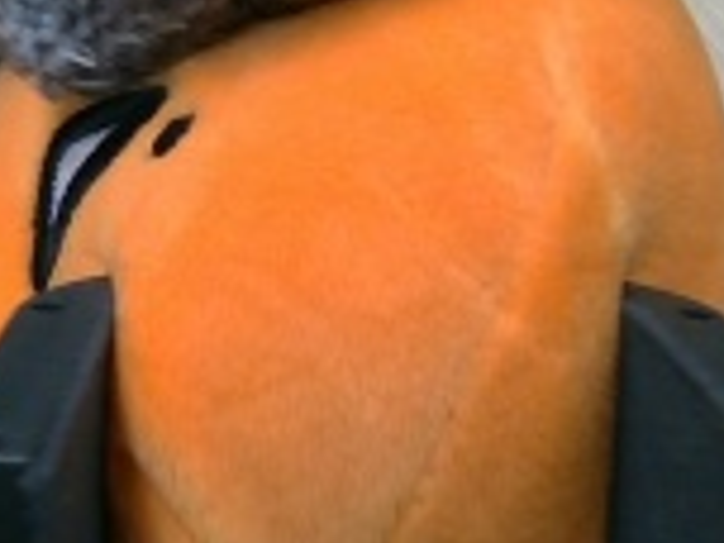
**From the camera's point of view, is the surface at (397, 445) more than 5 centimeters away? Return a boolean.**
true

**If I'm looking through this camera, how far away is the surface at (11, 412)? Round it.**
7 centimeters

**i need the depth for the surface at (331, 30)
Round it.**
10 centimeters

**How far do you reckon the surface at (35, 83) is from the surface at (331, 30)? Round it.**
4 centimeters

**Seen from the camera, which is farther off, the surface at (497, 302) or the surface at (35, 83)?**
the surface at (35, 83)

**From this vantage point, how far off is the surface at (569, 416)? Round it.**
9 centimeters

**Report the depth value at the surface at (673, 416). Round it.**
8 centimeters

